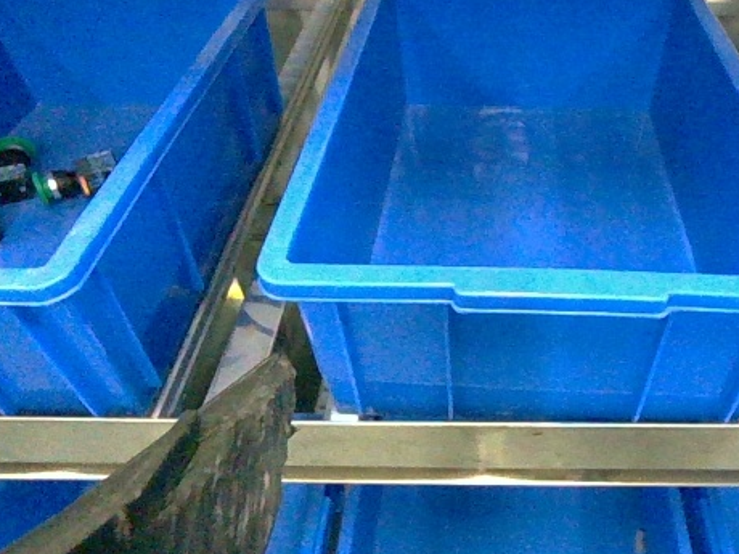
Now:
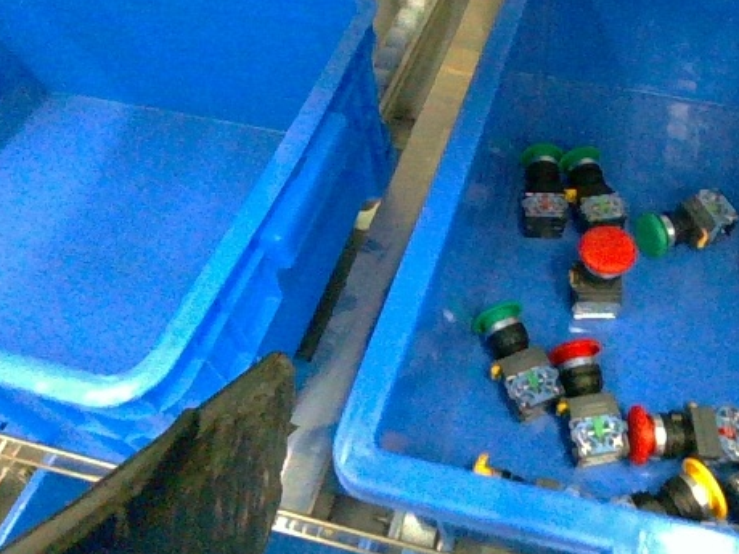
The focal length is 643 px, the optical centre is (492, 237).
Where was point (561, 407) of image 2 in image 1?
hidden
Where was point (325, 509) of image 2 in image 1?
hidden
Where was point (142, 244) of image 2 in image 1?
hidden
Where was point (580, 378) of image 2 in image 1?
hidden
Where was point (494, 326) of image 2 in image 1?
hidden
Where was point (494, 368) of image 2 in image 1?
hidden
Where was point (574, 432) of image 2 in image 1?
hidden
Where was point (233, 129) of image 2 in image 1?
hidden
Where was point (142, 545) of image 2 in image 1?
on the gripper
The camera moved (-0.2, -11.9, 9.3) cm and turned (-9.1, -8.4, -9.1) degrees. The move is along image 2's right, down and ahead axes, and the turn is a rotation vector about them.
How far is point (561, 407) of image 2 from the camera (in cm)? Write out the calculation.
Match in image 1: hidden, so can't triangulate
Depth by eye ~ 42.1 cm
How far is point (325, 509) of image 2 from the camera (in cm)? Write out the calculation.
Match in image 1: hidden, so can't triangulate
Depth by eye ~ 38.8 cm
